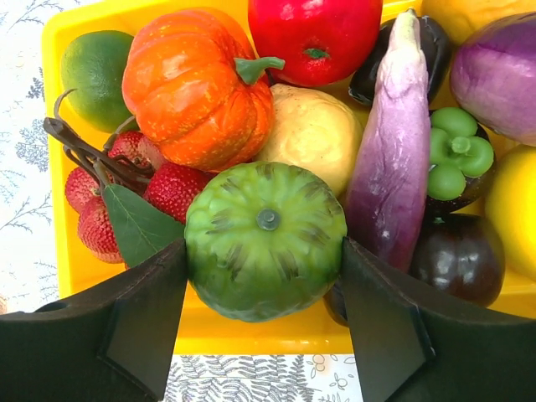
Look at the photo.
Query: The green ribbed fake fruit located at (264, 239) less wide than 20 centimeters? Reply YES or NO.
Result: YES
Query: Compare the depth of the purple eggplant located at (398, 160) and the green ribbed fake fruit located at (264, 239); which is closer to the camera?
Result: The green ribbed fake fruit is closer to the camera.
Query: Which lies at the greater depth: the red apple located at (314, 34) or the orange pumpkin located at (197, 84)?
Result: I'd go with the red apple.
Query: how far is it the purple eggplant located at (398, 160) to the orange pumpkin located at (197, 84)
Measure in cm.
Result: I get 9.8 centimeters.
